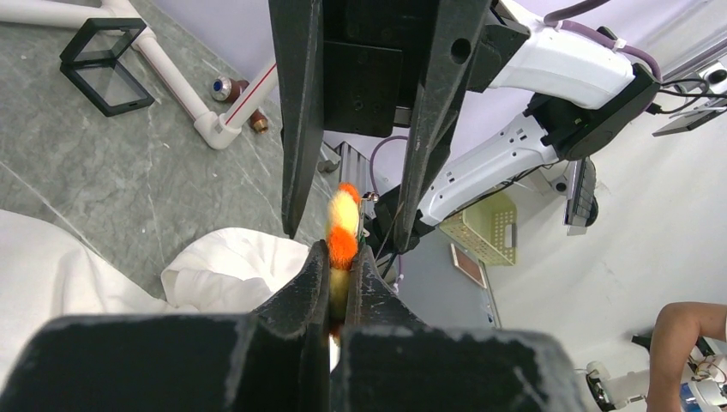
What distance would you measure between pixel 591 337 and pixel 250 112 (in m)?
2.150

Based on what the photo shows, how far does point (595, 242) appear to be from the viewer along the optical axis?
141.7 cm

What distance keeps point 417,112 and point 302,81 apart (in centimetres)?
4.7

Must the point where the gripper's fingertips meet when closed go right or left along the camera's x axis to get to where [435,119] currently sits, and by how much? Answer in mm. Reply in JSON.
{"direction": "right", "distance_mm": 34}

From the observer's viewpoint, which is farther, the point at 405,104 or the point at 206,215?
the point at 206,215

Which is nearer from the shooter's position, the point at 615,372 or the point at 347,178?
the point at 347,178

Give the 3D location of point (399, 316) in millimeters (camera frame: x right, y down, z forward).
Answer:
(8, 23, 79)

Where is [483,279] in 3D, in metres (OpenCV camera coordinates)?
(0.329, 0.194, 1.009)

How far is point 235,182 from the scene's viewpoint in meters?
0.513

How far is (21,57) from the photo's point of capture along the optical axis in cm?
37.7

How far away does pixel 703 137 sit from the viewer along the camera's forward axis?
108.6 centimetres

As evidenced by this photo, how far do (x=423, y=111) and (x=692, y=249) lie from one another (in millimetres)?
1802

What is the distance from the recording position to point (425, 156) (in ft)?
0.474

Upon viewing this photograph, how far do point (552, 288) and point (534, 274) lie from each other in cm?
16.2

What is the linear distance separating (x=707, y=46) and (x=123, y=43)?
0.981m

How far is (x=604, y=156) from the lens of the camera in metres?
1.134

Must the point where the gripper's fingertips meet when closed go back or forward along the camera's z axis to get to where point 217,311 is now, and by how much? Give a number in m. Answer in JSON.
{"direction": "forward", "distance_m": 0.171}

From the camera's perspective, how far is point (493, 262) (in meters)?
1.075

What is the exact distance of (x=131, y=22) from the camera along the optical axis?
0.415 metres

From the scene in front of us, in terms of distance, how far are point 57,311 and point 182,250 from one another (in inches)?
4.98

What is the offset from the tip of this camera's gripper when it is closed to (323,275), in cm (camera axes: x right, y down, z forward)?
(-0.5, 0.1, -4.4)

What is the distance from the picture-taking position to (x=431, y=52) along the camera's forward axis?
142mm

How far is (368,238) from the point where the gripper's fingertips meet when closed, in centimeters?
44.2

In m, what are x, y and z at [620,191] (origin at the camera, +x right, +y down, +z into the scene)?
(0.869, -0.056, 1.235)

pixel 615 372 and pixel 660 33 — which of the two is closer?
pixel 660 33

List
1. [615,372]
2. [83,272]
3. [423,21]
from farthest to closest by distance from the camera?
[615,372], [83,272], [423,21]

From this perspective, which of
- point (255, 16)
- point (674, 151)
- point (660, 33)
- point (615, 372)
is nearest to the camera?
point (255, 16)
